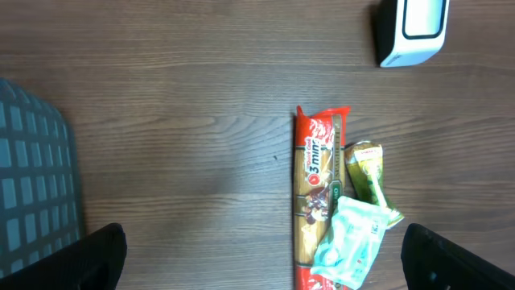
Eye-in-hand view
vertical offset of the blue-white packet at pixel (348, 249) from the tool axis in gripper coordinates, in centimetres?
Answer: Go 23.0 centimetres down.
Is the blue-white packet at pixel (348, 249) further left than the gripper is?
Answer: No.
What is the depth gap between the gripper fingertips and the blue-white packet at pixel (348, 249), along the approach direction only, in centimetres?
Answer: It's 20.3 centimetres.
